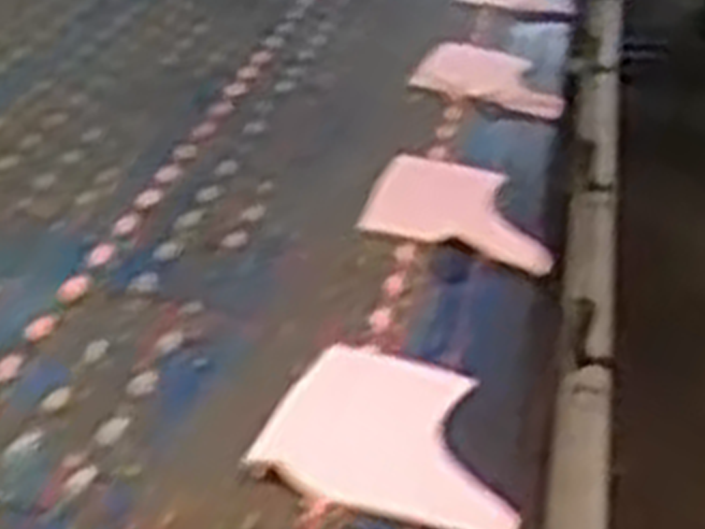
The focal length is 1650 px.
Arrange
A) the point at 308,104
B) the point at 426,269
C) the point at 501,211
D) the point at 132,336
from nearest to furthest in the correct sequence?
the point at 132,336 < the point at 426,269 < the point at 501,211 < the point at 308,104

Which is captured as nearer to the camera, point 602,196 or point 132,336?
point 132,336

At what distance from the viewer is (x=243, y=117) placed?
1948 millimetres

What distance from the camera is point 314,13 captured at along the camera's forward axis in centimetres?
232.1

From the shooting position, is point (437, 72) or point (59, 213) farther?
point (437, 72)

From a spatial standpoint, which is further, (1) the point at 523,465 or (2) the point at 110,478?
(1) the point at 523,465

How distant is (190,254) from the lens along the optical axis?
1.50 m

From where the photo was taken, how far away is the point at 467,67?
7.248ft

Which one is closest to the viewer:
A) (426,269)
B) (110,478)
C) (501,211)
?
(110,478)

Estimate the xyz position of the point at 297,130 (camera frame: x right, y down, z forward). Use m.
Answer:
(-0.066, -0.162, 1.978)

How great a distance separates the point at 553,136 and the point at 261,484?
0.98 m

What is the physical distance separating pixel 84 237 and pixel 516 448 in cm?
44.8

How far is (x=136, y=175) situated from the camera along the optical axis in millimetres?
1689

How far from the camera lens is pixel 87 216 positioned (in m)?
1.57

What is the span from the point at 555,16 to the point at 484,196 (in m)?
0.92

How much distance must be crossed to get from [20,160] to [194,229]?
25.3cm

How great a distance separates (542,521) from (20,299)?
493 millimetres

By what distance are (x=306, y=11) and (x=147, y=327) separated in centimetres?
105.1

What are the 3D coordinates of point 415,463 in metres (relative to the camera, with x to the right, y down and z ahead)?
(0.045, 0.139, 1.160)

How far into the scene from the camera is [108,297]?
1398 millimetres

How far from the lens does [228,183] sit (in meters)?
1.71

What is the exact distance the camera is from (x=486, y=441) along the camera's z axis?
1375 mm

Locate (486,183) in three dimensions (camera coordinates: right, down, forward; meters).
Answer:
(0.146, -0.087, 1.779)
